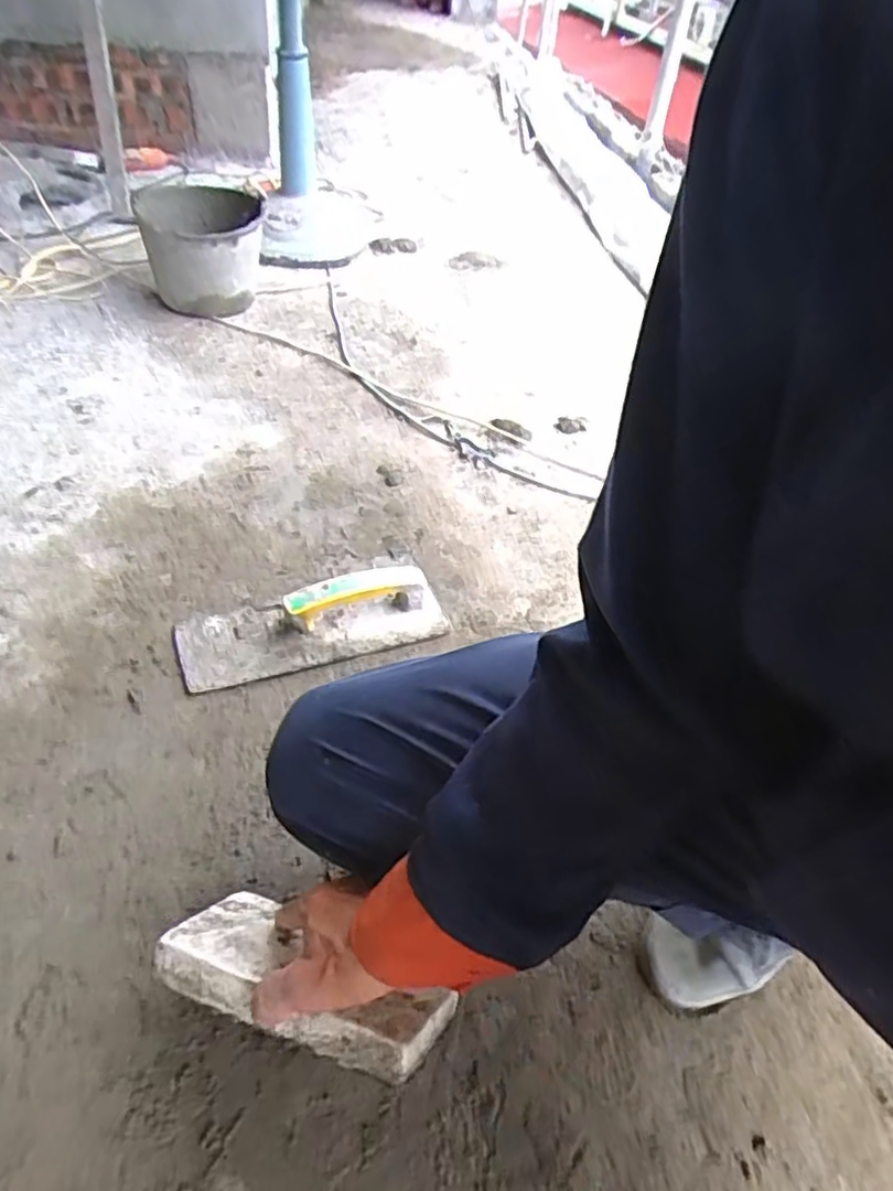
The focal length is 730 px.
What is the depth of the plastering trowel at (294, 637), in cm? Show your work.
Opposite edges: (176, 658), (435, 595)
True span ≈ 29.8 cm
Span in pixels = sqrt((435 - 176)^2 + (658 - 595)^2) = 267 px
Distance from the camera = focal length * true span / span in pixels = 730 * 29.8 / 267 = 81.5 cm
